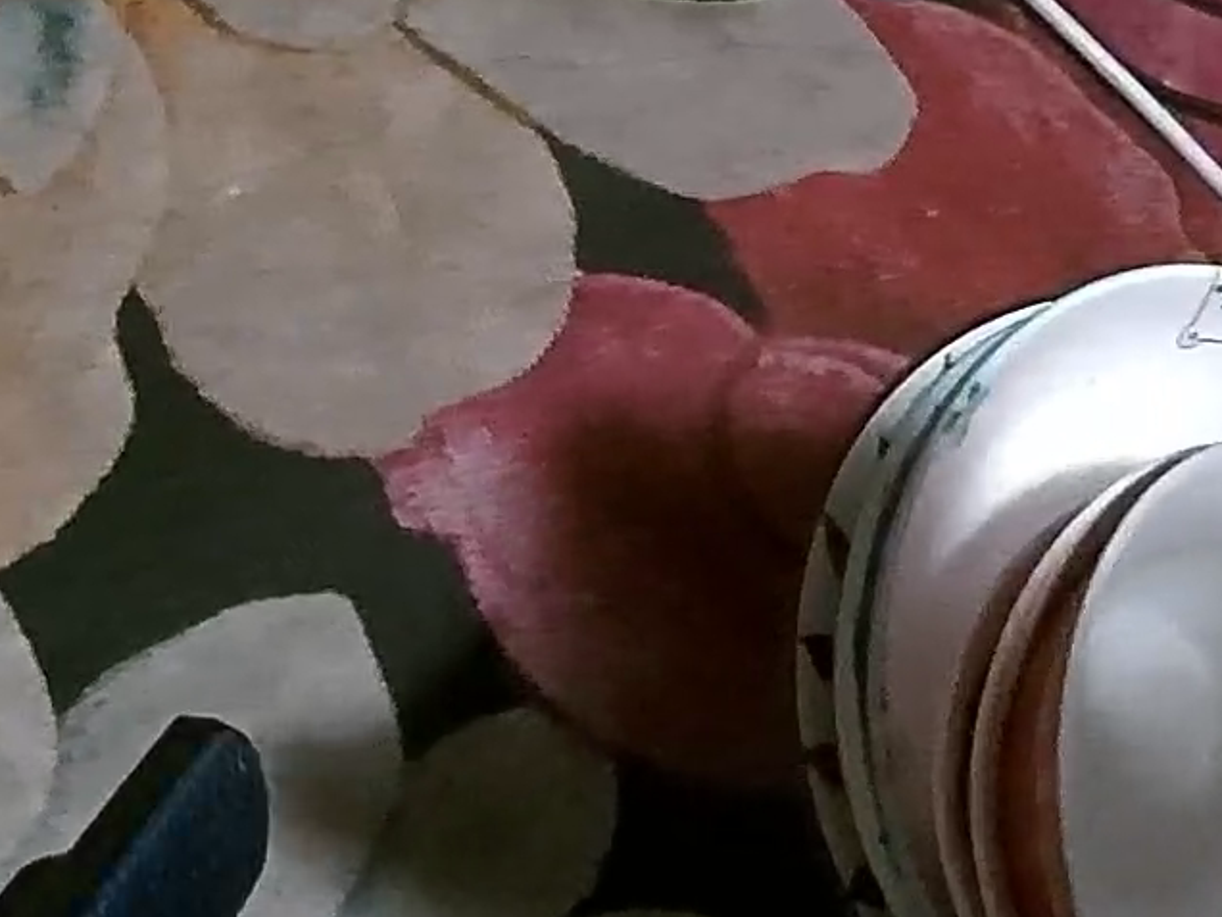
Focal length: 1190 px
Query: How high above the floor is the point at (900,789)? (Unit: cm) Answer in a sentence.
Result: It's 5.1 cm up.
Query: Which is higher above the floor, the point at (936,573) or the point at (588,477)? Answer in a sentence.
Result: The point at (936,573) is higher.
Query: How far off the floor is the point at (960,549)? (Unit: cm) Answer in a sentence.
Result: Its height is 5.3 cm.
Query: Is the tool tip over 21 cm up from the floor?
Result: No
